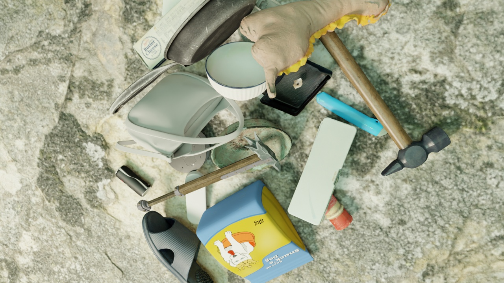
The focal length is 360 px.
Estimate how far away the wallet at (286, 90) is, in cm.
66.4
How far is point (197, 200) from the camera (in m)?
0.777
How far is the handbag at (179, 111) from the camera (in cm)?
65.7
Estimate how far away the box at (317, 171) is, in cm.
68.3
